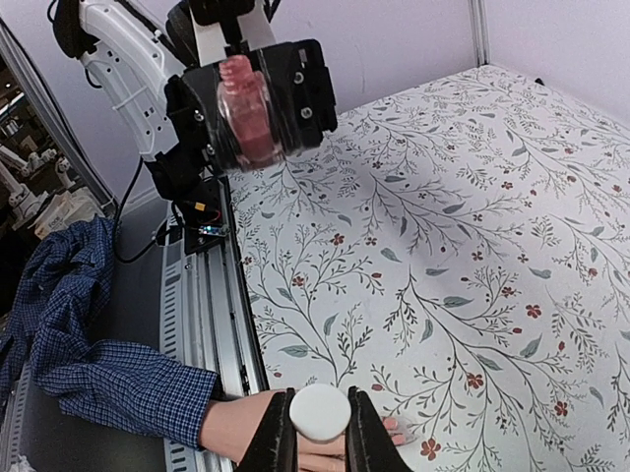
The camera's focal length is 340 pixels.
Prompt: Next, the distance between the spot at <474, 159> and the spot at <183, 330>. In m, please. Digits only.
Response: 0.485

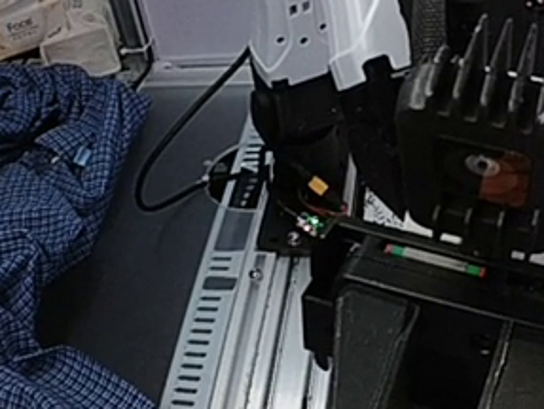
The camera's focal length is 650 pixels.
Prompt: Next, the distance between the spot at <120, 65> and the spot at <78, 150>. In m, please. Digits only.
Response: 0.197

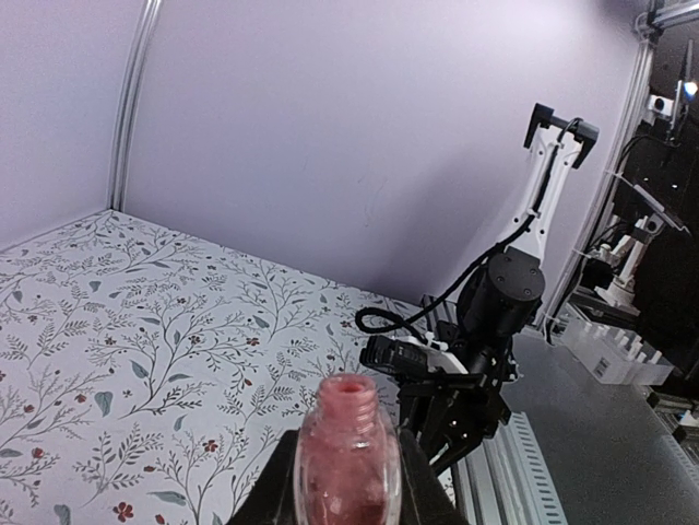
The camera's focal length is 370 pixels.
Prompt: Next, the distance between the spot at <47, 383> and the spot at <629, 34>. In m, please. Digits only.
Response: 1.116

